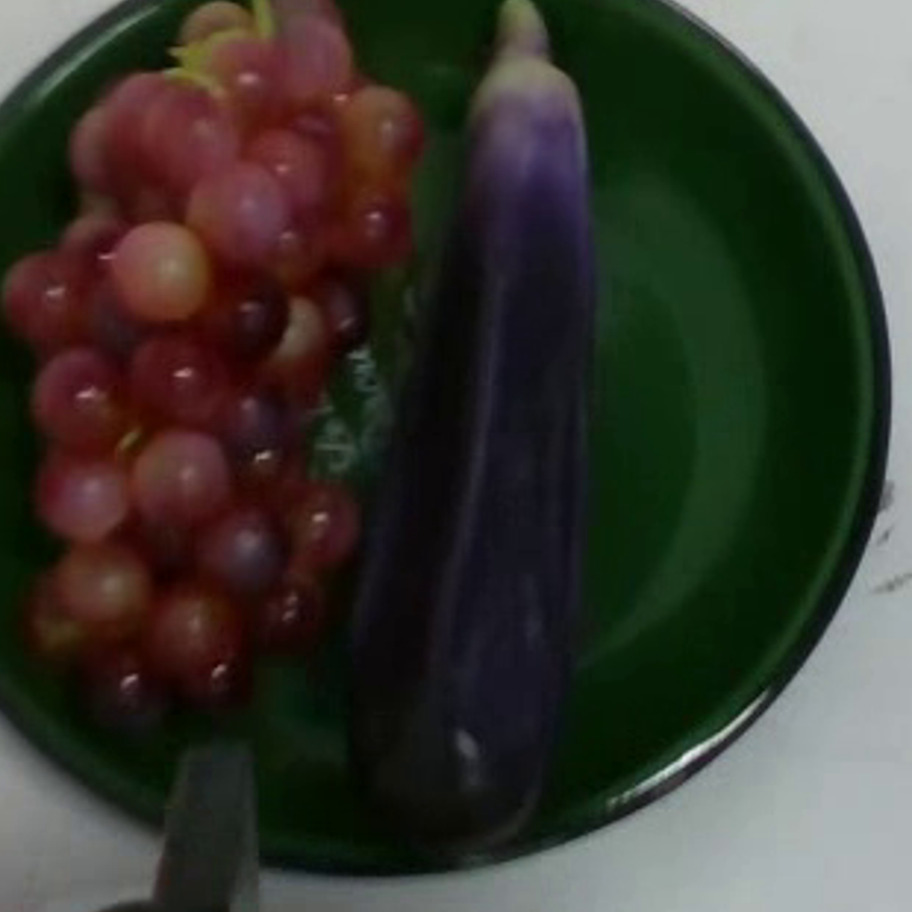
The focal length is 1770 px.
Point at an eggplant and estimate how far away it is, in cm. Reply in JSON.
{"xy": [460, 639], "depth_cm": 35.1}
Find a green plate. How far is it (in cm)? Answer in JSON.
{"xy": [742, 366], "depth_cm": 41.6}
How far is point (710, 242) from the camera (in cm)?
42.4
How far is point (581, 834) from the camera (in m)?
0.380
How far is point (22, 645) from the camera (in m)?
0.387
